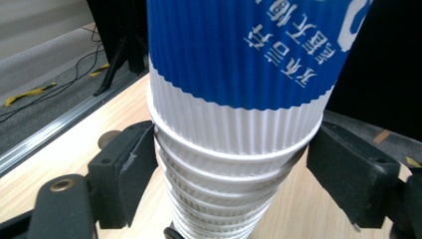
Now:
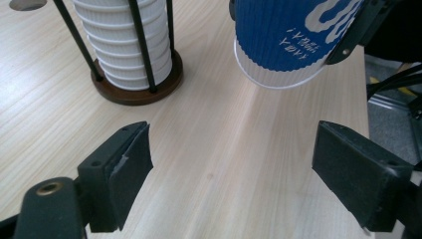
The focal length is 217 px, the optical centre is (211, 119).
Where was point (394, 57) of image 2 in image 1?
out of view
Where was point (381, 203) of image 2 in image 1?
on the gripper
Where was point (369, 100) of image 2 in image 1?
hidden
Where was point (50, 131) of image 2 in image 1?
out of view
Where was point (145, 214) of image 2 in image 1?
out of view
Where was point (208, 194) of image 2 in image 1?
out of view
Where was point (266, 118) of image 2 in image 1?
out of view
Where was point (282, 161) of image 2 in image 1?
out of view
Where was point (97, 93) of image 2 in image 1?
out of view
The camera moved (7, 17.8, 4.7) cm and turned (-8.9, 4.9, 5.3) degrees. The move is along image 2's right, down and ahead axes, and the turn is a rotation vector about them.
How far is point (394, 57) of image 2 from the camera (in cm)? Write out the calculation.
Same point in image 1: out of view, so can't triangulate
Depth by eye ≈ 120.4 cm
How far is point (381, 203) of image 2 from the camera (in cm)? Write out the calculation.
Same point in image 1: it moves with the camera, so can't triangulate
Depth by eye ≈ 6.4 cm
